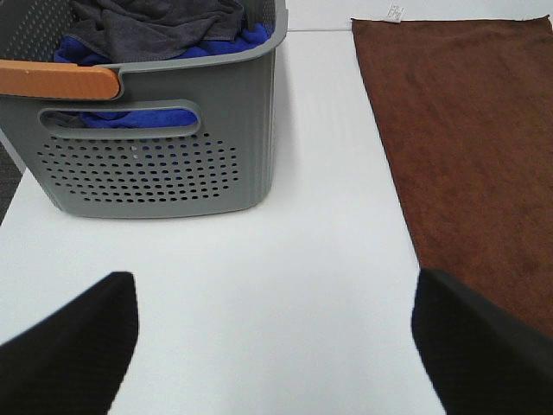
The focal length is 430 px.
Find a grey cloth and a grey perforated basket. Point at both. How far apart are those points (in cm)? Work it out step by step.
Grey cloth: pixel (125, 30), depth ≈ 52.6 cm
Grey perforated basket: pixel (210, 166), depth ≈ 38.7 cm
Gap in the image plane ≈ 21.3 cm
Depth gap = 52.6 − 38.7 = 13.9 cm
Straight-line distance = √(gap in the image plane² + depth gap²) = √(21.3² + 13.9²) = 25.4 cm
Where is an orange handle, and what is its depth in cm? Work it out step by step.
Position in the image: (41, 79)
Edges: (58, 97), (60, 63)
Apparent size = √((60 − 58)² + (97 − 63)²) = 34 px
Actual size ≈ 2.4 cm
Depth = focal length × actual size / apparent size = 430 × 2.4 / 34 = 30.4 cm
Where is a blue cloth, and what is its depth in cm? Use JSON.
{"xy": [72, 52], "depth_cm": 49.8}
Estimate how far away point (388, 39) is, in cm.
69.0
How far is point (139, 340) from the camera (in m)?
0.365
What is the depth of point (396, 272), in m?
0.408
